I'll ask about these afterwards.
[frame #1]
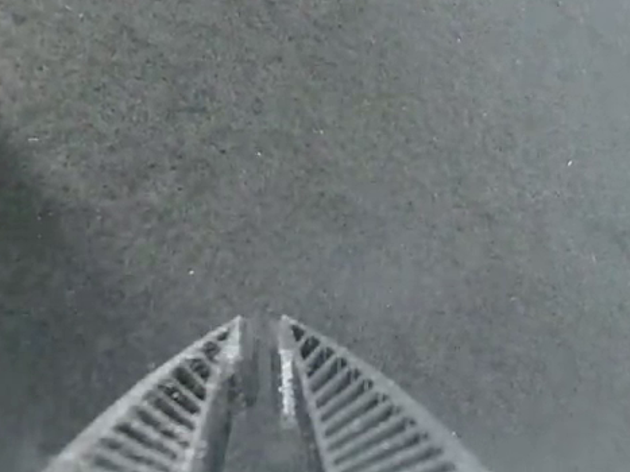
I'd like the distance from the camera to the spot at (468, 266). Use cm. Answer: Around 19.9 cm.
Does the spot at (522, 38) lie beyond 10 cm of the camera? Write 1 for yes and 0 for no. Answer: 1
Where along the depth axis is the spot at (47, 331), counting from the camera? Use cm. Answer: Around 15.2 cm.
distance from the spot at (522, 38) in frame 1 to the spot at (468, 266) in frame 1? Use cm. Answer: Around 10.2 cm.
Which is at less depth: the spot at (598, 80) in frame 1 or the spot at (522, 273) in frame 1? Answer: The spot at (522, 273) in frame 1.
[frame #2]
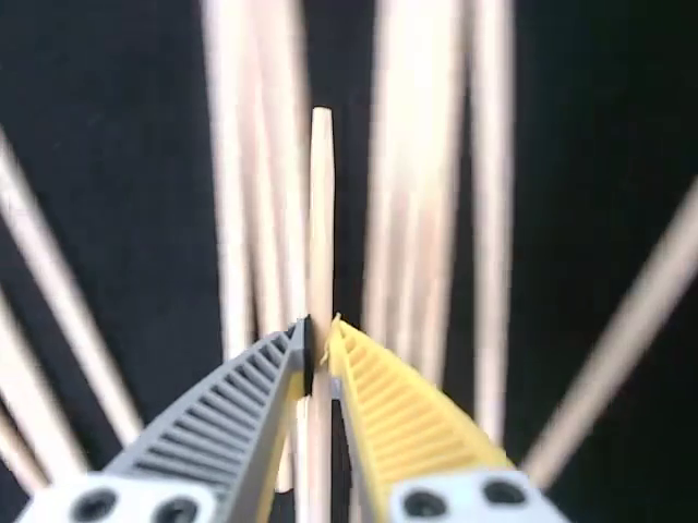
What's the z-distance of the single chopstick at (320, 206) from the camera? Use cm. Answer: Around 12.8 cm.
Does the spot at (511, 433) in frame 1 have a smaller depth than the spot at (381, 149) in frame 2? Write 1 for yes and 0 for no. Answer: 0
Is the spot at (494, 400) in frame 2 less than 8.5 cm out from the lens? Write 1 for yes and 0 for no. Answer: 0
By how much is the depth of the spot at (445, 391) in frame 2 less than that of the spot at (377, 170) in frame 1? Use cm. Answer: 6.0 cm.
